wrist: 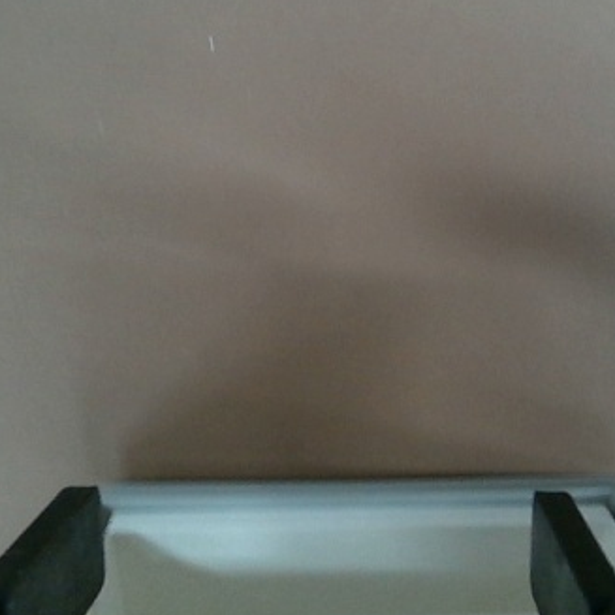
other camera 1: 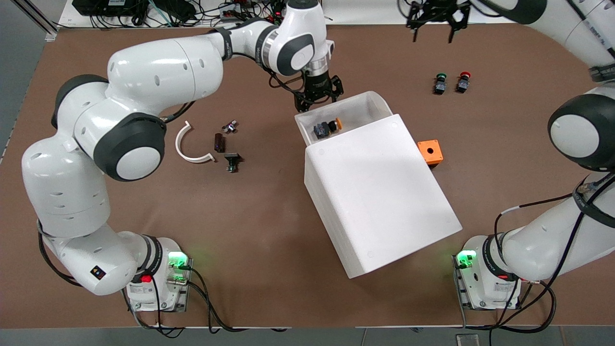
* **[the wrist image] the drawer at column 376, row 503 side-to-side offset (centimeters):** 1.7 right
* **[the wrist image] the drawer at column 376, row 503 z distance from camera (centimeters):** 36.4
